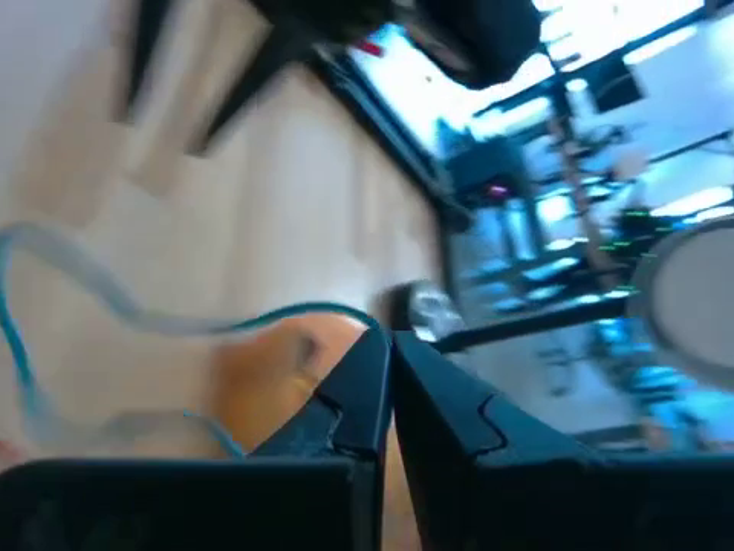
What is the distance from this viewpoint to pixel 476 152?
3674 millimetres

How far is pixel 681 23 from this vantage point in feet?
11.728

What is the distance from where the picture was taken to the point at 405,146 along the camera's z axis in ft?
2.201

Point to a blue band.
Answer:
[116, 297]

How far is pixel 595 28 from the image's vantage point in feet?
12.044

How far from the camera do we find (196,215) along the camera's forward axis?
1.083 feet

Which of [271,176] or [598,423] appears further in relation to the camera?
[598,423]

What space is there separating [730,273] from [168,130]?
392 mm

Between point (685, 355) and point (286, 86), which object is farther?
point (286, 86)

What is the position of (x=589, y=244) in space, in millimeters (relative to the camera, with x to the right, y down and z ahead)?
(1507, -214, 3410)

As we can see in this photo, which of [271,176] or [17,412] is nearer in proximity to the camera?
[17,412]

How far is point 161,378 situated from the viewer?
268 millimetres

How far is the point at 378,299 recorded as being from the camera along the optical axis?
1.675 ft

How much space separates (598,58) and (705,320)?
3975mm

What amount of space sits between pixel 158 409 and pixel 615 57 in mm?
4233

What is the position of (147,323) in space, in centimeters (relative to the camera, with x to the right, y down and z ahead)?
(-12.2, 2.7, 27.2)

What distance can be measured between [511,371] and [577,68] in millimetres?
2298

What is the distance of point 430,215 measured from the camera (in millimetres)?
727
